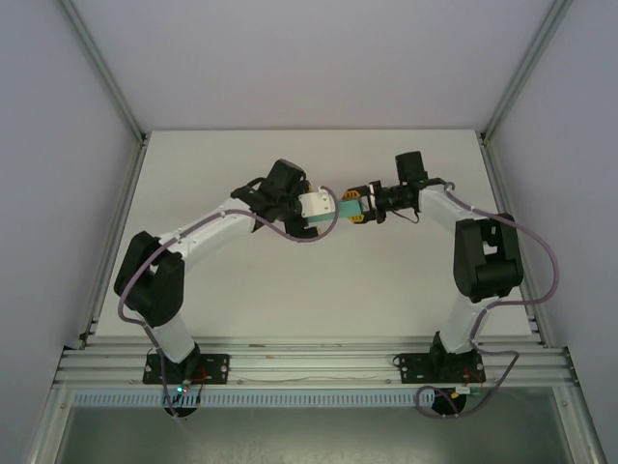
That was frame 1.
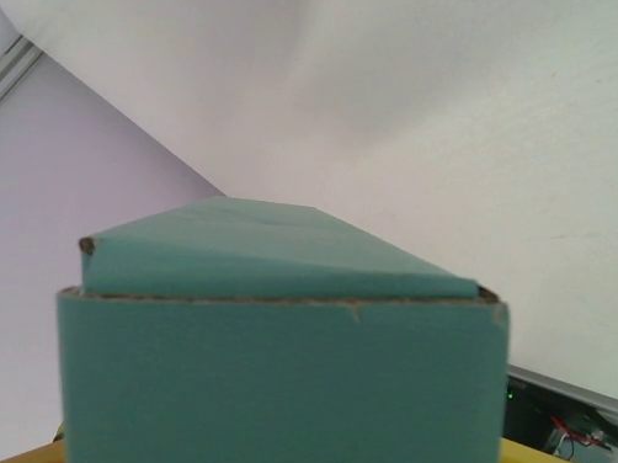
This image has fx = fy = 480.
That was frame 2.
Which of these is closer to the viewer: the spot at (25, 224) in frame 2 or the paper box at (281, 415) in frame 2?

Of the two, the spot at (25, 224) in frame 2 and the paper box at (281, 415) in frame 2, the one nearest the camera is the paper box at (281, 415) in frame 2.

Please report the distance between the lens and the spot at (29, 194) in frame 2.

In camera coordinates, the spot at (29, 194) in frame 2 has a depth of 25.7 inches.

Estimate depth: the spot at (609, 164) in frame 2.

The spot at (609, 164) in frame 2 has a depth from the camera of 6.9 inches.

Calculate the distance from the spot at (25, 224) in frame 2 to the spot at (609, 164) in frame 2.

The distance separating the spot at (25, 224) in frame 2 and the spot at (609, 164) in frame 2 is roughly 27.0 inches.

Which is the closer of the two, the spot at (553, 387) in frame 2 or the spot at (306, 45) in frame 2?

Between the spot at (553, 387) in frame 2 and the spot at (306, 45) in frame 2, the lens is nearest to the spot at (306, 45) in frame 2.

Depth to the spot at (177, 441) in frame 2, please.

Measured from the camera, the spot at (177, 441) in frame 2 is 1.8 inches away.

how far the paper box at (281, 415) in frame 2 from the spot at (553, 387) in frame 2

The straight-line distance between the paper box at (281, 415) in frame 2 and the spot at (553, 387) in frame 2 is 20.1 inches.

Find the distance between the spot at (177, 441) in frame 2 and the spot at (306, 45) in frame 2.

Measured point to point, the spot at (177, 441) in frame 2 and the spot at (306, 45) in frame 2 are 8.4 inches apart.

